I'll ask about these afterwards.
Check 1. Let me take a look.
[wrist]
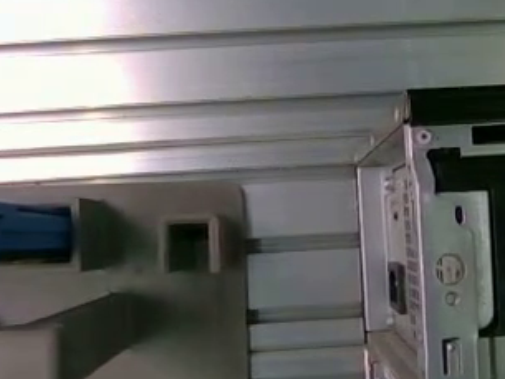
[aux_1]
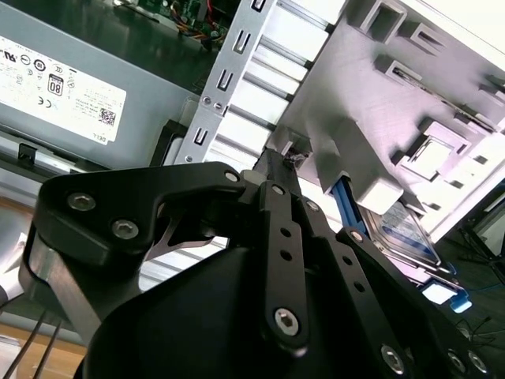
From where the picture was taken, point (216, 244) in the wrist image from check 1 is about 0.329 meters away.
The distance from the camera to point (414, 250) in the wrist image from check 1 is 0.207 meters.
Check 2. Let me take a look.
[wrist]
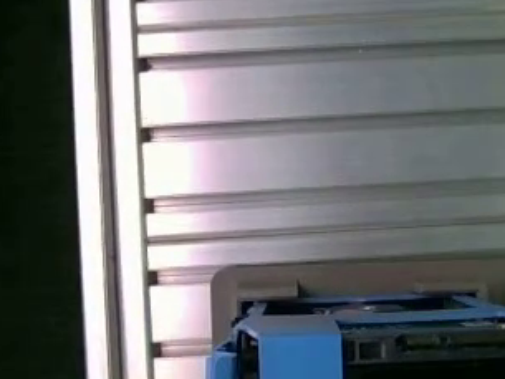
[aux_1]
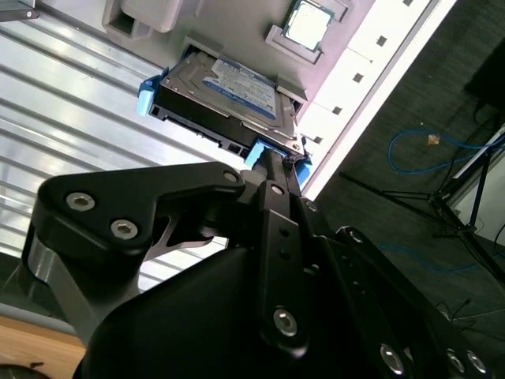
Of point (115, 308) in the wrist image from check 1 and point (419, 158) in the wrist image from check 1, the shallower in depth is point (419, 158) in the wrist image from check 1.
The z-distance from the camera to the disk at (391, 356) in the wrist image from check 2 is 0.205 meters.
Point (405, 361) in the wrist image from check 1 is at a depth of 0.276 meters.
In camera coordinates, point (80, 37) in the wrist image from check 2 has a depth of 0.377 meters.
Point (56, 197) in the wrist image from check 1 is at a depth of 0.375 meters.
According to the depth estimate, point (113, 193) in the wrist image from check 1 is 0.375 meters from the camera.
